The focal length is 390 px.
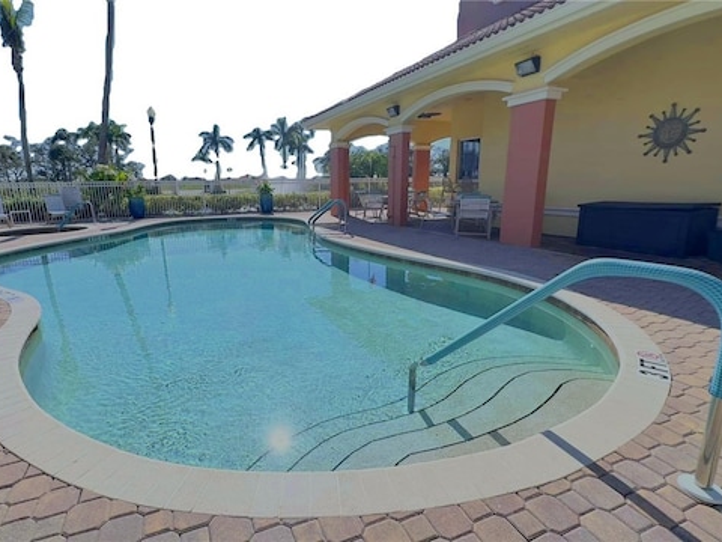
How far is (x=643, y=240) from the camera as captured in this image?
7.60 m

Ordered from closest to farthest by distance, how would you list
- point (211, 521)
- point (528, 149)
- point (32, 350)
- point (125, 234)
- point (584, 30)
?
point (211, 521)
point (32, 350)
point (584, 30)
point (528, 149)
point (125, 234)

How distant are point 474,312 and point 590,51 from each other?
15.2 ft

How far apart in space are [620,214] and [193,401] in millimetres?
7982

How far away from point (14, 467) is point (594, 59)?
28.2 feet

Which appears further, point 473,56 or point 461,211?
point 461,211

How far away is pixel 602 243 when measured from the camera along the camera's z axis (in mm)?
8221

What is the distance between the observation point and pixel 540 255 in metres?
7.64

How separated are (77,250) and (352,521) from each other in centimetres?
1102

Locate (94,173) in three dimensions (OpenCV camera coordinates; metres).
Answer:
(-10.98, -3.97, 14.71)

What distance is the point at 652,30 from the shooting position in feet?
19.4

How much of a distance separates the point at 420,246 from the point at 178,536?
7682mm

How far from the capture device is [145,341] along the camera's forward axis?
4.39 m

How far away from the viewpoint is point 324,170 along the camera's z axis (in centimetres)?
7004

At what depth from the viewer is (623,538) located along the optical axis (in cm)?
174

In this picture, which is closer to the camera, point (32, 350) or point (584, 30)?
point (32, 350)

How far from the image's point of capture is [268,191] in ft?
56.9

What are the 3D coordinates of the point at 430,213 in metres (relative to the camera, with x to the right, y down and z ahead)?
(2.41, -2.09, 14.46)

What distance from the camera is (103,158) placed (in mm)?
18672

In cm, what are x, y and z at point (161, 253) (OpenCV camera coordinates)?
(-531, -45, 971)

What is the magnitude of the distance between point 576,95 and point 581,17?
11.0 feet

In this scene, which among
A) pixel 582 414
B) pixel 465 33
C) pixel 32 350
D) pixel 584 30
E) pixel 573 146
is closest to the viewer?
pixel 582 414

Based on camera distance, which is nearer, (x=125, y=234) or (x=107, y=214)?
(x=125, y=234)
